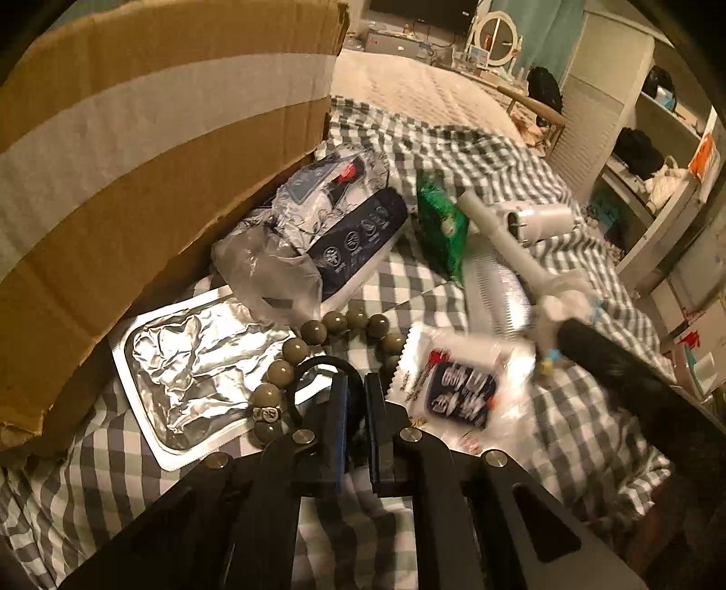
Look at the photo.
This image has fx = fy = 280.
Question: Depth to the point at column 163, row 290, please. Use inches.
Answer: about 4.2 inches

Question: between the point at column 253, row 176 and the point at column 294, row 148 which is further from camera
Answer: the point at column 294, row 148

Question: Which of these two is further from the camera: the point at column 257, row 353, the point at column 358, row 313?
Answer: the point at column 358, row 313

